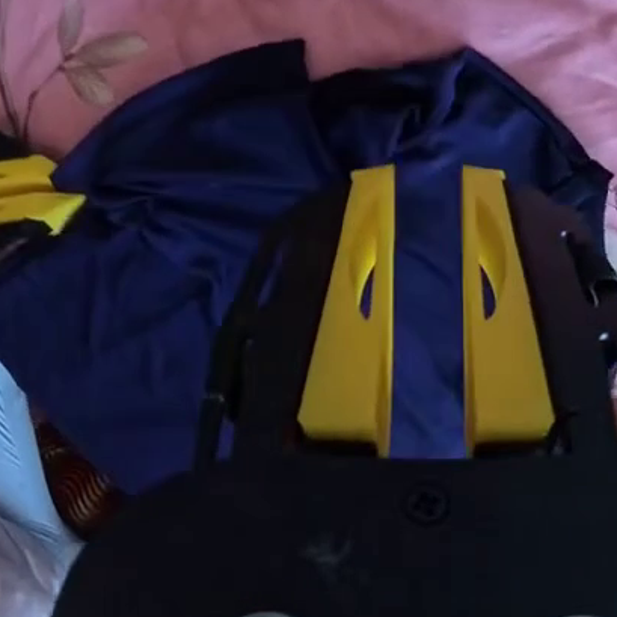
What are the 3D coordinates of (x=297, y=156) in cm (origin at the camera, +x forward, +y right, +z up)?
(22.7, -0.8, 8.3)

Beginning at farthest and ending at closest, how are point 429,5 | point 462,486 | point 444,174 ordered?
point 444,174
point 429,5
point 462,486

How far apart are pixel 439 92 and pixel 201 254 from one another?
18.0 cm

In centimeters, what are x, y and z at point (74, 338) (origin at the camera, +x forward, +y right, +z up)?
(35.0, -19.9, -3.6)

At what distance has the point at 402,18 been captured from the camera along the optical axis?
0.18 meters

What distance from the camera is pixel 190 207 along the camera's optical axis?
263 millimetres

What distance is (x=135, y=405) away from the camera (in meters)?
0.38

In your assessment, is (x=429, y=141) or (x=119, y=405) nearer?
(x=429, y=141)

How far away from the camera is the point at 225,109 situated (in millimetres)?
224

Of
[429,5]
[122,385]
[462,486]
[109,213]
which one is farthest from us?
[122,385]

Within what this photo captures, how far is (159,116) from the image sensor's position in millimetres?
238

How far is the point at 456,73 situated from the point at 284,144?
0.10 meters

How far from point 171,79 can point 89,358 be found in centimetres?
24.3

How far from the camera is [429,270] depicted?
257 millimetres

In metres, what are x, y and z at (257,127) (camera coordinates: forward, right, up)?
(0.224, -0.032, 0.098)

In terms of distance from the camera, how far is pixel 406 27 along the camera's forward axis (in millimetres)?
187

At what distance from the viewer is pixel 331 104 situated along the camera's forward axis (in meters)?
0.21

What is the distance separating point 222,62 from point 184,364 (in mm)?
219

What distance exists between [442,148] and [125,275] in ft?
0.77

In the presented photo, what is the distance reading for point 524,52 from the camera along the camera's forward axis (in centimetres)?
18.0

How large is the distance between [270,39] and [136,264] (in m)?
0.18

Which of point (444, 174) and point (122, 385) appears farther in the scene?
point (122, 385)
